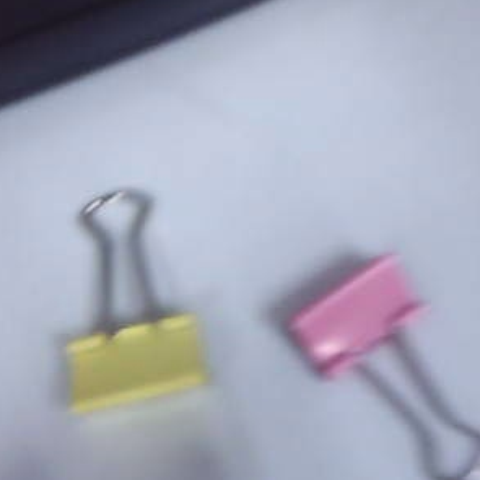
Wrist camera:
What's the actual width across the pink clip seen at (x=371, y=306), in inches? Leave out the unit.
0.6
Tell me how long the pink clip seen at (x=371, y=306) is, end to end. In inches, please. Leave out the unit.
1.0
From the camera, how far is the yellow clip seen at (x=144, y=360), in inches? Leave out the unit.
5.7
